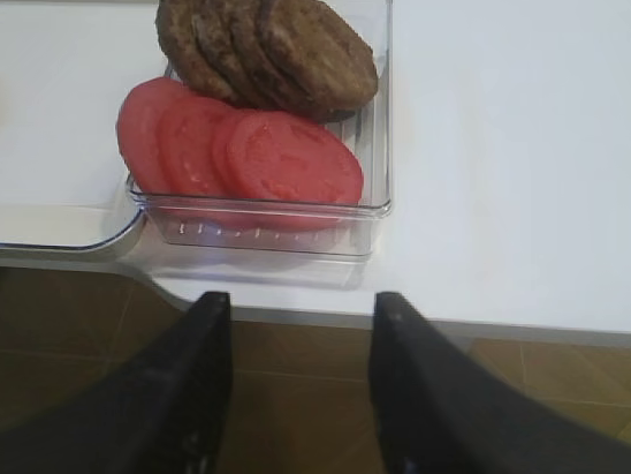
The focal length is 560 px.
Estimate the distance from the camera to point (592, 32). [cm]
=> 42.1 centimetres.
distance camera point (18, 35)
[cm]
=> 42.0 centimetres.
Which one is more in the foreground, point (248, 449) or point (281, 59)?
=> Point (281, 59).
Which is closer to where the photo was taken from, point (48, 150) or point (555, 286)?
=> Point (555, 286).
Looking at this photo, what's the depth of point (194, 266), in cm?
=> 30.7 centimetres.
Straight-line distance, point (592, 32) to point (18, 35), in cm?
=> 43.1 centimetres.
